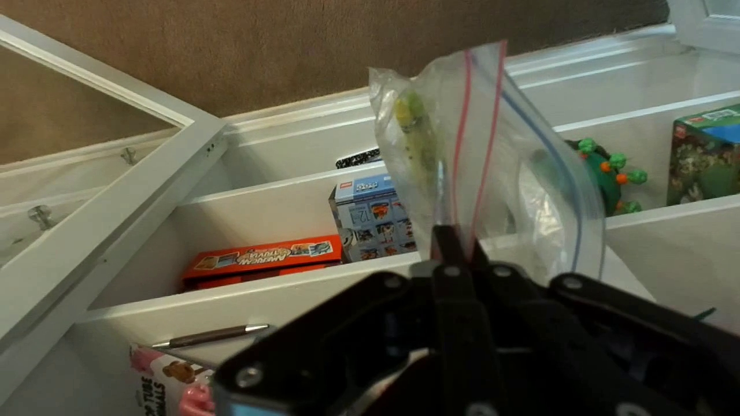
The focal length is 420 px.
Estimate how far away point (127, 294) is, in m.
0.584
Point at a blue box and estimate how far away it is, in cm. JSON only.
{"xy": [371, 217], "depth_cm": 67.2}
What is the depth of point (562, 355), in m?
0.086
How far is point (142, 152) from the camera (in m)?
0.897
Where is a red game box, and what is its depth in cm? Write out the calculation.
Location: (229, 266)
Edge pixels: (183, 273), (341, 248)
Size in pixels = √((341 − 183)² + (273 − 248)²) = 160 px
Real size ≈ 27.5 cm
Depth = focal length × real size ÷ size in pixels = 420 × 27.5 ÷ 160 = 72.2 cm
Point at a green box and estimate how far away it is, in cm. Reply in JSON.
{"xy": [705, 152], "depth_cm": 61.4}
